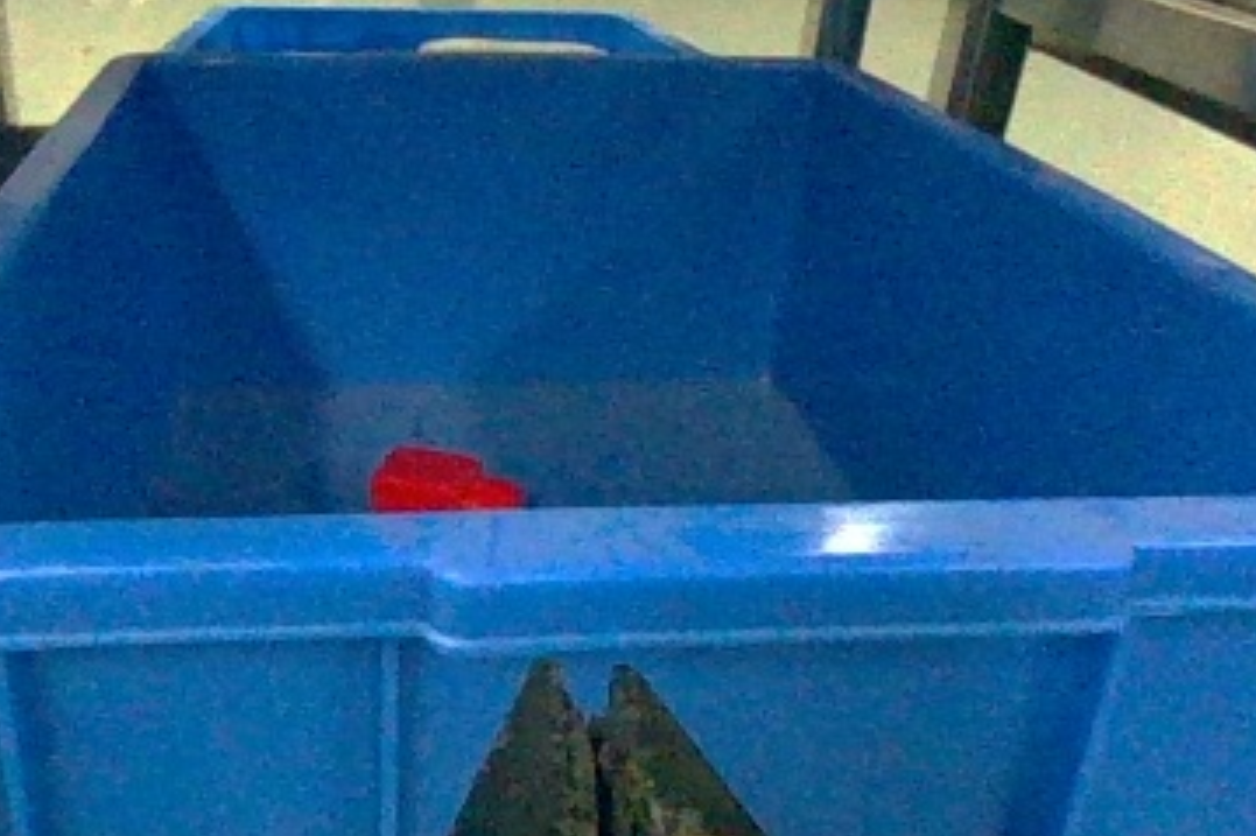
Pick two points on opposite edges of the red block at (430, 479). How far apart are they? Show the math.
Physical span ~ 5.4 cm
Endpoints: (372, 479), (505, 479)
Span in pixels = 505 - 372 = 133 px
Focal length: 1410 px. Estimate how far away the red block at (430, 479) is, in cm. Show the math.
Distance from the camera = focal length * physical span / span in pixels = 1410 * 5.4 / 133 = 57.2 cm
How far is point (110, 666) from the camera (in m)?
0.239
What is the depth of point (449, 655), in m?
0.242
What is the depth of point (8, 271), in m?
0.374
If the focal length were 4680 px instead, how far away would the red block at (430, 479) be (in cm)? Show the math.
Distance from the camera = focal length * physical span / span in pixels = 4680 * 5.4 / 133 = 190.0 cm
